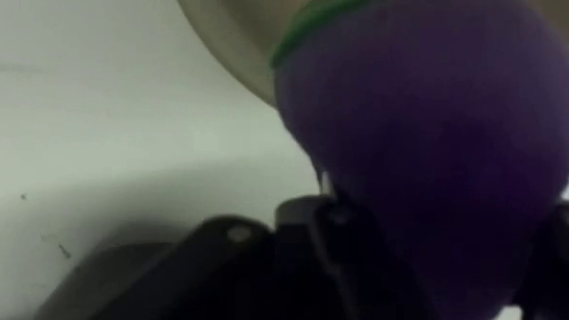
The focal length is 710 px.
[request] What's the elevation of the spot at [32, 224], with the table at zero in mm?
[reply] 0 mm.
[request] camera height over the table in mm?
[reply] 249 mm.
